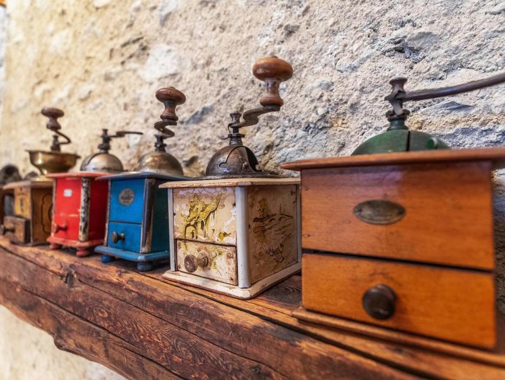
The longest measurement of the antique coffee grinder at <237, 211> is around 0.22 meters.
The vector from the oval metal label plate at <379, 212> to the antique coffee grinder at <237, 211> has a length of 0.12 meters.
The longest measurement of the oval metal label plate at <379, 212> is around 0.03 meters.
